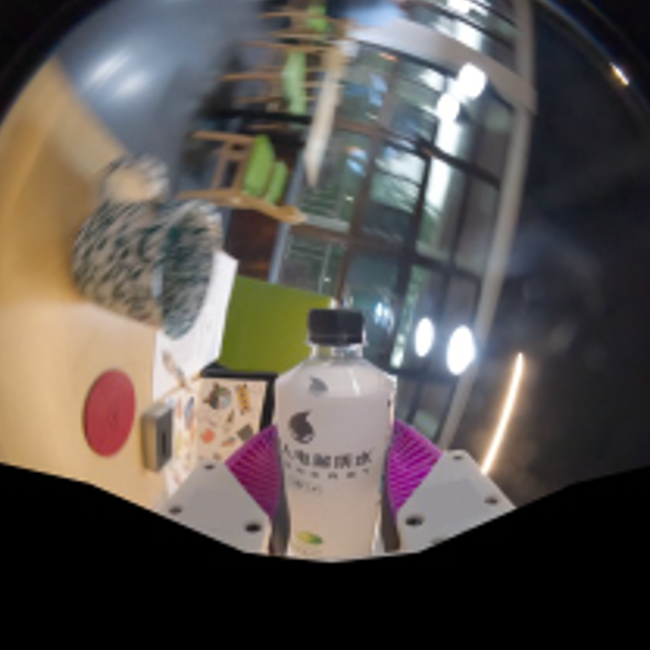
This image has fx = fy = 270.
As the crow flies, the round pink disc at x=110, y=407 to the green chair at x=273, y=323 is eighty-eight centimetres.
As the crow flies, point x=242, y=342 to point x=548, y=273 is two hundred seventy-seven centimetres.
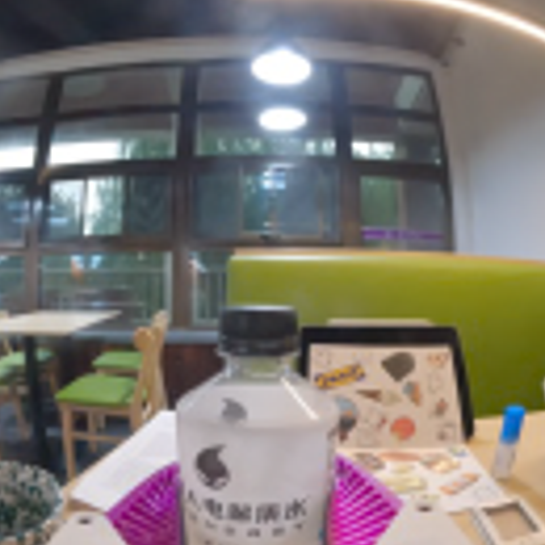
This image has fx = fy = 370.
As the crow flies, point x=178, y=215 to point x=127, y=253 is fifty-three centimetres.
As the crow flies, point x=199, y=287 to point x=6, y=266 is one hundred eighty-seven centimetres.
